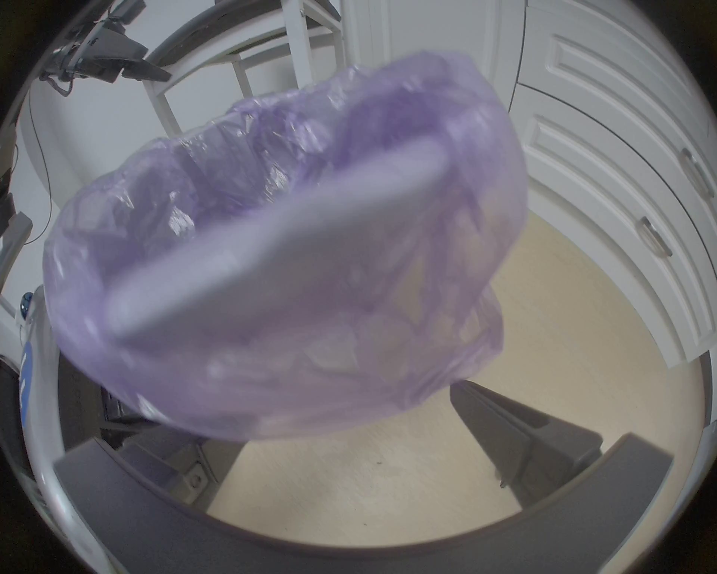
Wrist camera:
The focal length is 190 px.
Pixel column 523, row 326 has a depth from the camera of 0.234m.
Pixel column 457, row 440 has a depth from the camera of 0.176m.
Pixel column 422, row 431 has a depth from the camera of 0.188m.
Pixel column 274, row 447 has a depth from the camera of 0.188m.
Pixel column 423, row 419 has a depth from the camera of 0.195m.
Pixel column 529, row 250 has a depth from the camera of 0.302m.
